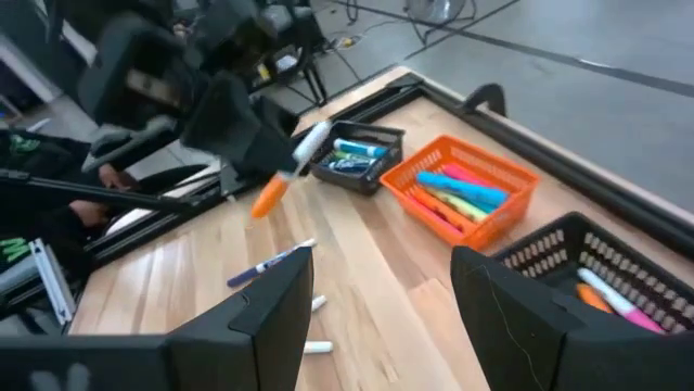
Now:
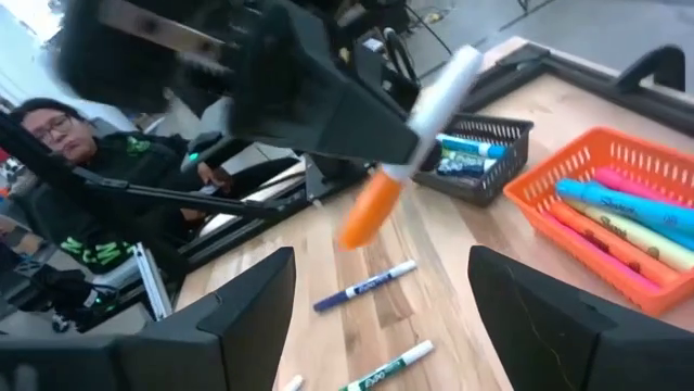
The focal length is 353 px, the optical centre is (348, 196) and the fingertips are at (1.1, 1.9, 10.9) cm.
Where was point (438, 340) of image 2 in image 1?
[331, 295]
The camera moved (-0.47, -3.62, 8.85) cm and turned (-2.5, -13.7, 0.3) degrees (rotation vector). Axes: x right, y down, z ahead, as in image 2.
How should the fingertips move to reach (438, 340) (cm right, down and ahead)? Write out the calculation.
Match in image 1: (331, 295)
Lens distortion: small
Without the rotation = (331, 295) rotated by (2.5, 13.7, -0.3) degrees = (416, 280)
Shift in y = 280 − 340 = -60 px
Pixels from centre = 280 − 196 = 84 px
Depth = (focal length × move down − pixels from centre × move ahead) / shift = (353 × (-3.62) − 84 × 8.85) / (-60) = (-1277.86 − 743.4) / (-60) = -2021.26 / (-60) = 33.7 cm
Right of the camera = (x − centre x) × depth / focal length = (438 − 348) × 33.7 / 353 = 8.6 cm
Down from the camera = (y − centre y) × depth / focal length = (340 − 196) × 33.7 / 353 = 13.7 cm
From the fingertips = (right, down, depth) − fingertips = (8.6, 13.7, 33.7) − (1.1, 1.9, 10.9) = (7.5, 11.8, 22.8) cm
Between the fingers? no
